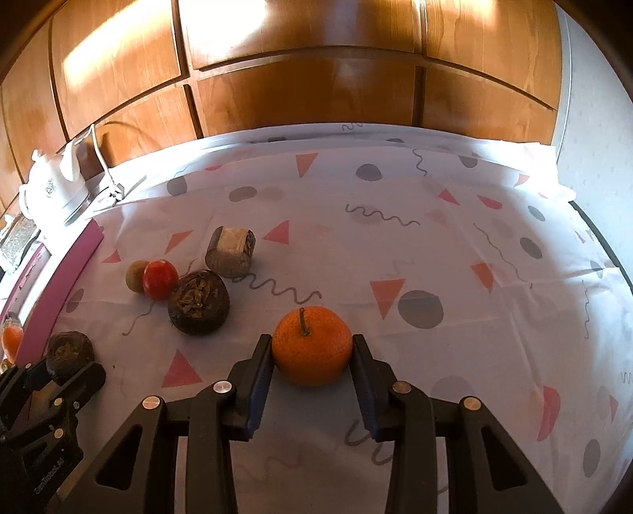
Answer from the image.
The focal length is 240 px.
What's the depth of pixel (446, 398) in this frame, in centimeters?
10.0
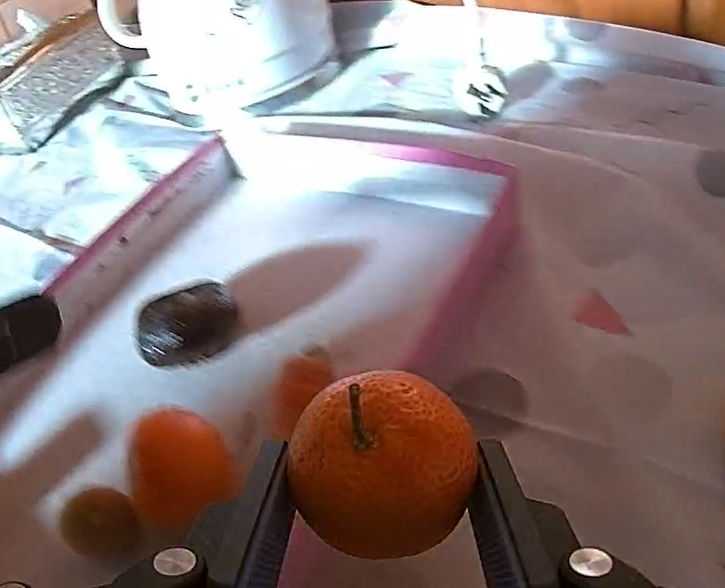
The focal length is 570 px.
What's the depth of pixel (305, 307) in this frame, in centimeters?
24.4
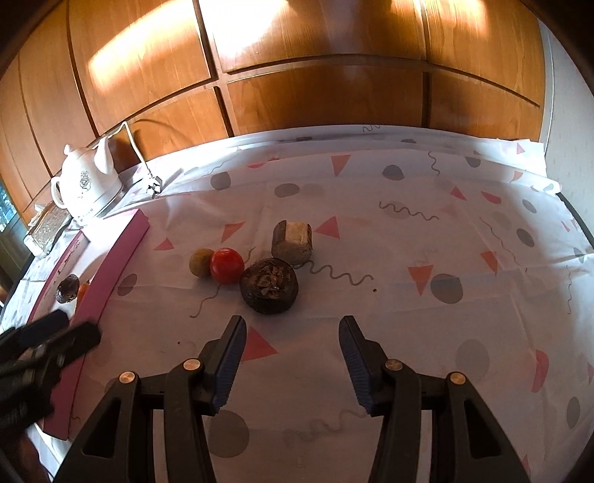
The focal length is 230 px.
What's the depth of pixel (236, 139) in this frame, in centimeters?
38.4
